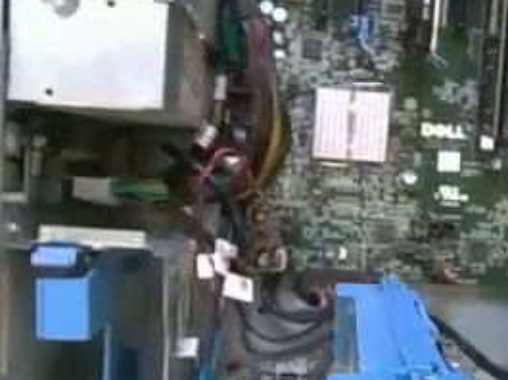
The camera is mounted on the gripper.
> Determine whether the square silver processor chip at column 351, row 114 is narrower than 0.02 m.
No
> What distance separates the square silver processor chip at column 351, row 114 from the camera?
About 45.5 cm
